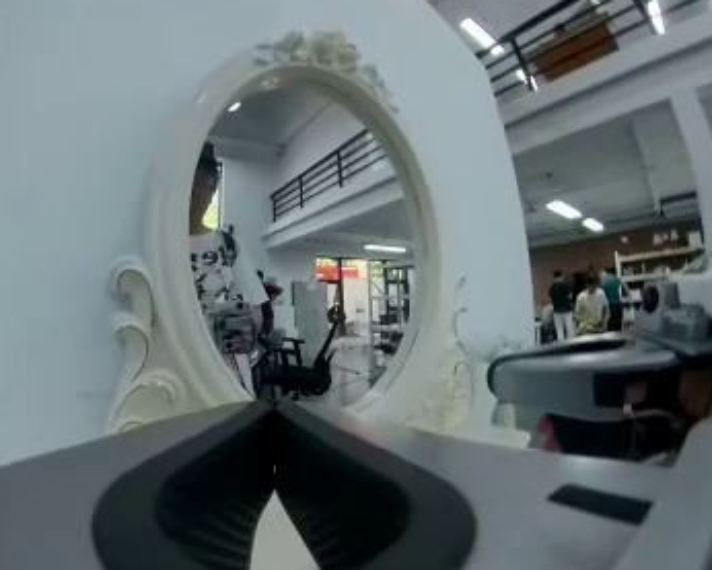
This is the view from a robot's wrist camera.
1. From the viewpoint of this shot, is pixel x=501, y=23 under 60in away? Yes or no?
No.
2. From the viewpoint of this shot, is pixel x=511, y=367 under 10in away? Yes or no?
Yes.
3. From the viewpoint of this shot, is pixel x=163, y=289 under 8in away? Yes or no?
No.
